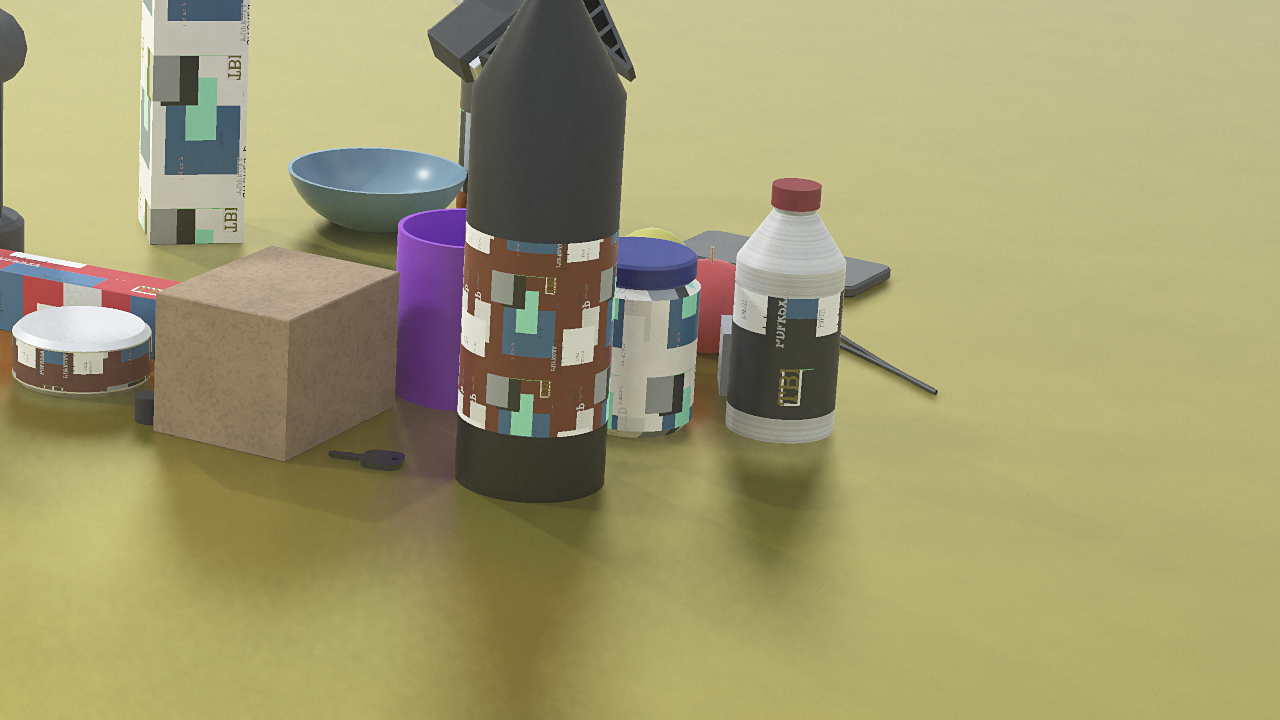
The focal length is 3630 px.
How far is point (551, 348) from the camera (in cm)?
205.6
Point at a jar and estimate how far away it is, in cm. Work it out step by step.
Pixel: (653, 338)
Edges: (649, 436), (661, 239)
Size in pixels = √((661 − 649)² + (436 − 239)²) = 197 px
True size ≈ 12.1 cm
Depth = focal length × true size ÷ size in pixels = 3630 × 12.1 ÷ 197 = 223.0 cm
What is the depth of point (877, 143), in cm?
293.5
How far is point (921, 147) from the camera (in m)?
2.93
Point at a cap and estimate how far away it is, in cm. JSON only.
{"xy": [144, 407], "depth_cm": 217.1}
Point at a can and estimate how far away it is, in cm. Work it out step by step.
Pixel: (81, 351)
Edges: (12, 352), (150, 352)
Size in pixels = 150 − 12 = 138 px
True size ≈ 8.4 cm
Depth = focal length × true size ÷ size in pixels = 3630 × 8.4 ÷ 138 = 221.0 cm
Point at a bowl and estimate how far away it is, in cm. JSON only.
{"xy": [374, 185], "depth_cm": 266.9}
